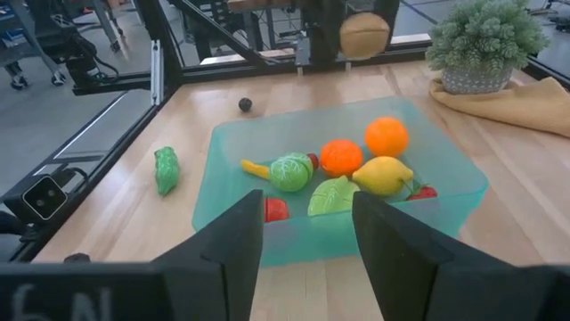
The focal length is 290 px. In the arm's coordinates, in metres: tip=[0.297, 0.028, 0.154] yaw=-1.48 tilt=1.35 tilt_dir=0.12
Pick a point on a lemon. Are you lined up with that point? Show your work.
Lemon: at (383, 176)
Where the gripper would land if lowered vertically: below the image
Gap right in the image ≈ 0.079 m
Gap up in the image ≈ 0.166 m
Image right, in the arm's axes = (cos(yaw), sin(yaw)) = (cos(-1.48), sin(-1.48)) = (0.091, -0.996)
Image up, in the arm's axes = (-sin(yaw), cos(yaw)) = (0.996, 0.091)
Move = gap right × image right + gap up × image up = 0.079 × (0.091, -0.996) + 0.166 × (0.996, 0.091) = (0.173, -0.064) m
Goal = tip + move = (0.297, 0.028) + (0.173, -0.064) = (0.470, -0.036) m
Length of the move = √(0.173² + (-0.064)²) = 0.184 m
Lined up (within 0.02 m)? 0.184 ≥ 0.02, so no
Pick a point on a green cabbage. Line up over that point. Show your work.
Green cabbage: at (292, 173)
Where the gripper would land if lowered vertically: below the image
Gap right in the image ≈ -0.018 m
Gap up in the image ≈ 0.189 m
Image right, in the arm's axes = (cos(yaw), sin(yaw)) = (cos(-1.48), sin(-1.48)) = (0.091, -0.996)
Image up, in the arm's axes = (-sin(yaw), cos(yaw)) = (0.996, 0.091)
Move = gap right × image right + gap up × image up = -0.018 × (0.091, -0.996) + 0.189 × (0.996, 0.091) = (0.187, 0.035) m
Goal = tip + move = (0.297, 0.028) + (0.187, 0.035) = (0.484, 0.063) m
Length of the move = √(0.187² + 0.035²) = 0.190 m
Already lined up (within 0.02 m)? 0.190 ≥ 0.02, so no
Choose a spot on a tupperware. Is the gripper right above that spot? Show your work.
Tupperware: at (240, 144)
Where the gripper would land if lowered vertically: below the image
Gap right in the image ≈ -0.086 m
Gap up in the image ≈ 0.260 m
Image right, in the arm's axes = (cos(yaw), sin(yaw)) = (cos(-1.48), sin(-1.48)) = (0.091, -0.996)
Image up, in the arm's axes = (-sin(yaw), cos(yaw)) = (0.996, 0.091)
Move = gap right × image right + gap up × image up = -0.086 × (0.091, -0.996) + 0.260 × (0.996, 0.091) = (0.251, 0.109) m
Goal = tip + move = (0.297, 0.028) + (0.251, 0.109) = (0.548, 0.137) m
Length of the move = √(0.251² + 0.109²) = 0.274 m
Lined up (within 0.02 m)? 0.274 ≥ 0.02, so no
